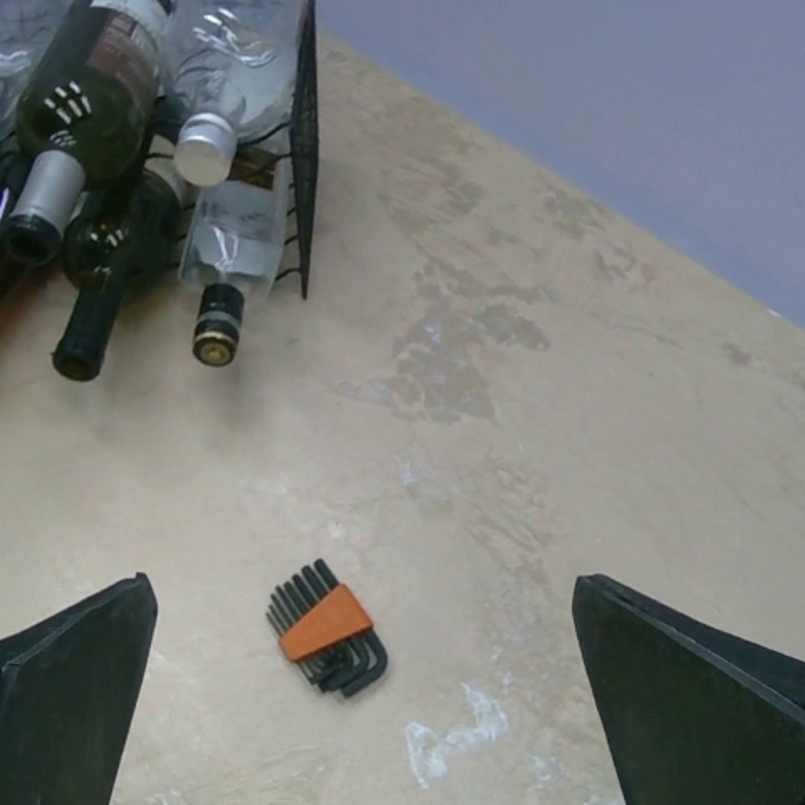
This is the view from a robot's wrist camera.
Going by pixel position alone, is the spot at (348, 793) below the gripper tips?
yes

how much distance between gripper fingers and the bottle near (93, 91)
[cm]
~41.1 cm

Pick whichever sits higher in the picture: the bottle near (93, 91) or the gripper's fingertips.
the bottle near (93, 91)

